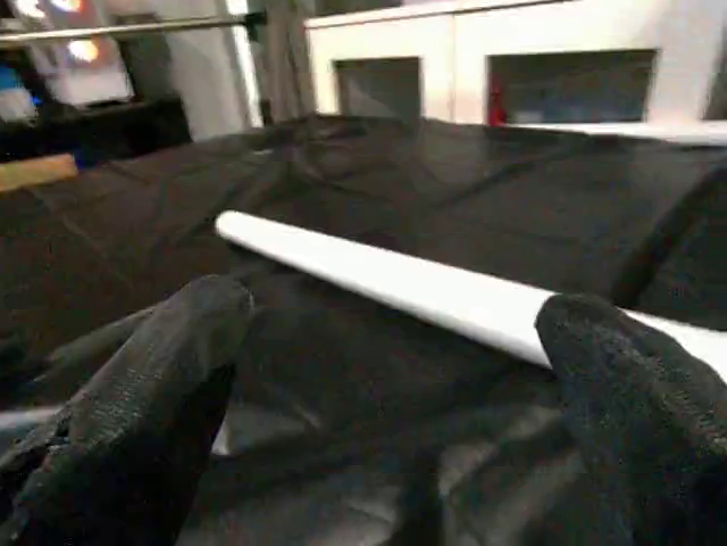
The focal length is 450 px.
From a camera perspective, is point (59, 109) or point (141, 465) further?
point (59, 109)

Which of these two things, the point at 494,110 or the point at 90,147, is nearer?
the point at 494,110

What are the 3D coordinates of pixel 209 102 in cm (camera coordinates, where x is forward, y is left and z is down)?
(160.1, 55.6, -63.9)

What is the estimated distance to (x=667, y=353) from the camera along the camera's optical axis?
73mm

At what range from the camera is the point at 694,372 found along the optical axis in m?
0.068

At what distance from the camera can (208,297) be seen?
8.3 centimetres

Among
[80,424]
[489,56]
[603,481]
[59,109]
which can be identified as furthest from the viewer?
[59,109]

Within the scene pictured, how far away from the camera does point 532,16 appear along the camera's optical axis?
64.0 centimetres

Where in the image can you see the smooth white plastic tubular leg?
(386, 284)

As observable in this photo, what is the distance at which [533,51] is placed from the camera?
2.167 ft

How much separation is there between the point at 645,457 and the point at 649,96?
66.7cm

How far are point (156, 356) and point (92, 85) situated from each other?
164.0cm

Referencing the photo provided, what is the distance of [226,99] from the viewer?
1.637 meters

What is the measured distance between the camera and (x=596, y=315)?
8.5 centimetres

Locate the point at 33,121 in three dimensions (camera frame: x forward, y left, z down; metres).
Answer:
(1.299, 0.969, -0.469)

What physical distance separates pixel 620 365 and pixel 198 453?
2.85 inches

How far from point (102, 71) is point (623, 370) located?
1.661 metres

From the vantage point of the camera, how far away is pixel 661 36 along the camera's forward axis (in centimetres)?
54.5
